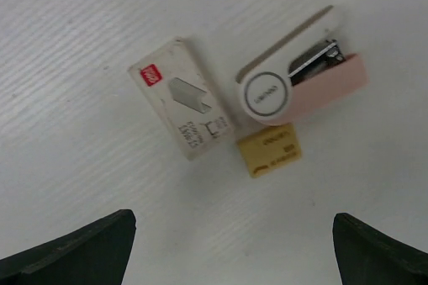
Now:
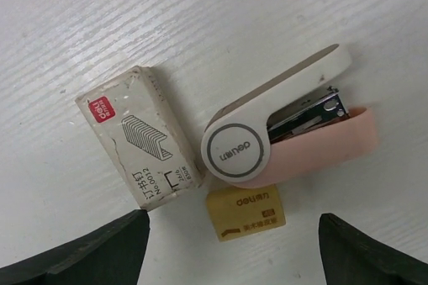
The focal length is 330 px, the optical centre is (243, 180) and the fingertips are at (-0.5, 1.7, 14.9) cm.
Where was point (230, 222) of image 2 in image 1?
[260, 160]
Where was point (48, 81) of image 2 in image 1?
[92, 60]
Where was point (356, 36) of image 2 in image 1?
[340, 0]
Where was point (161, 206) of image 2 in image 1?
[203, 153]
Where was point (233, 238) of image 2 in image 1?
[263, 173]
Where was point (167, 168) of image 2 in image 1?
[208, 119]
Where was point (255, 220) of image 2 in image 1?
[279, 156]
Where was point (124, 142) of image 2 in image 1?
[171, 101]
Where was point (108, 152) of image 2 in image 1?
[158, 111]
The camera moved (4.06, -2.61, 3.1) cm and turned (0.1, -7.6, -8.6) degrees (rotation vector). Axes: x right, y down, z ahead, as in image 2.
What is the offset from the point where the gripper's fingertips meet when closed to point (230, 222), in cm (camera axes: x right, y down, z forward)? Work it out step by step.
Same point in image 1: (260, 160)
Lens distortion: small
With the camera's turn undone = (260, 160) rotated by (-0.1, 7.6, 8.6) degrees = (307, 166)
Disparity in x = 307 − 230 = 77 px
Pixels from centre = 307 − 243 = 64 px
Depth = (focal length × move right − pixels from centre × move ahead) ÷ disparity = (330 × 4.06 − 64 × 3.1) ÷ 77 = (1339.8 − 198.4) ÷ 77 = 1141.4 ÷ 77 = 14.8 cm
Right of the camera = (x − centre x) × depth ÷ focal length = (230 − 243) × 14.8 ÷ 330 = -0.6 cm
Down from the camera = (y − centre y) × depth ÷ focal length = (222 − 180) × 14.8 ÷ 330 = 1.9 cm
Offset = (right, down, depth) − fingertips = (-0.6, 1.9, 14.8) − (-0.5, 1.7, 14.9) = (-0.1, 0.2, -0.1) cm
Between the fingers? yes
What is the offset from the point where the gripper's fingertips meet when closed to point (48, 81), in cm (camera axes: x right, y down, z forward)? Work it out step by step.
Same point in image 1: (92, 60)
Lens distortion: small
With the camera's turn undone = (92, 60) rotated by (-0.1, 7.6, 8.6) degrees = (160, 49)
Disparity in x = 160 − 48 = 112 px
Pixels from centre = 160 − 243 = -83 px
Depth = (focal length × move right − pixels from centre × move ahead) ÷ disparity = (330 × 4.06 − (-83) × 3.1) ÷ 112 = (1339.8 − (-257.3)) ÷ 112 = 1597.1 ÷ 112 = 14.3 cm
Right of the camera ≈ -8.6 cm
Down from the camera ≈ -4.3 cm
Offset = (right, down, depth) − fingertips = (-8.6, -4.3, 14.3) − (-0.5, 1.7, 14.9) = (-8.1, -6.0, -0.6) cm
Between the fingers? no
